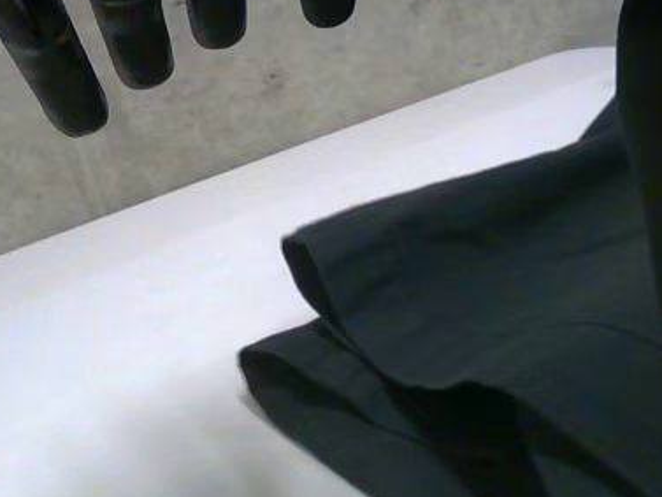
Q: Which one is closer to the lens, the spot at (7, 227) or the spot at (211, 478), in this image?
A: spot at (211, 478)
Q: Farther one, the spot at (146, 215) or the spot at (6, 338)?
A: spot at (146, 215)
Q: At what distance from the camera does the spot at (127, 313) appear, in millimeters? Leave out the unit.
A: 413
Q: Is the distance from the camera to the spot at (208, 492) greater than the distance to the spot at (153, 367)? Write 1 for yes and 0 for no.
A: 0
